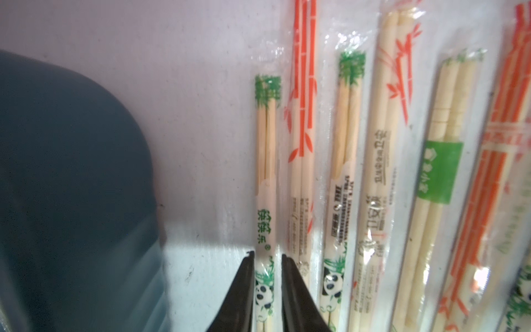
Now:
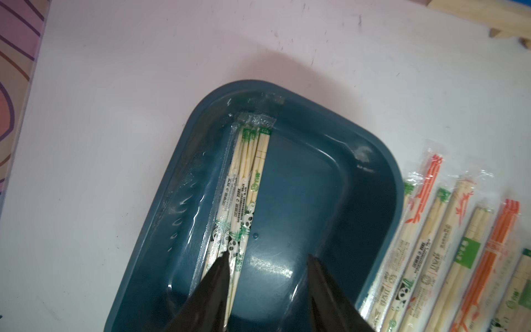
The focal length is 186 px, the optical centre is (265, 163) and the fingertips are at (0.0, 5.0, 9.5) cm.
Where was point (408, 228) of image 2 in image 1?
[296, 171]
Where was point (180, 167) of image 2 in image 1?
out of view
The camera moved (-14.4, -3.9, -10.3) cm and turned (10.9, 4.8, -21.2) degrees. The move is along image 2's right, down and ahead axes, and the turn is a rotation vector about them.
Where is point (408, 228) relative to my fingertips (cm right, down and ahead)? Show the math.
Match in image 1: (296, 171)
Lens distortion: small
Corrected for the turn = (296, 171) rotated by (-10.9, -4.8, 21.2) degrees = (270, 214)
Parallax in x = 270 − 408 = -138 px
Pixels from centre = 270 − 265 = 5 px
Depth = (focal length × move right − pixels from centre × move ahead) ÷ parallax = (186 × (-14.4) − 5 × (-10.3)) ÷ (-138) = (-2678.4 − (-51.5)) ÷ (-138) = -2626.9 ÷ (-138) = 19.0 cm
Right of the camera ≈ 14.6 cm
Down from the camera ≈ 6.3 cm
Offset = (right, down, depth) − fingertips = (14.6, 6.3, 19.0) − (0.0, 5.0, 9.5) = (14.6, 1.3, 9.5) cm
Would the fingertips close on that exact spot? no
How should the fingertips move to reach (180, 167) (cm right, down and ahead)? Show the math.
Match in image 1: out of view, so can't triangulate
Estimated depth ≈ 13.9 cm
Right of the camera = (x − centre x) × depth ÷ focal length = (180 − 265) × 13.9 ÷ 186 = -6.4 cm
Down from the camera = (y − centre y) × depth ÷ focal length = (167 − 163) × 13.9 ÷ 186 = 0.3 cm
Offset = (right, down, depth) − fingertips = (-6.4, 0.3, 13.9) − (0.0, 5.0, 9.5) = (-6.4, -4.7, 4.4) cm
Would the fingertips close on that exact spot? no
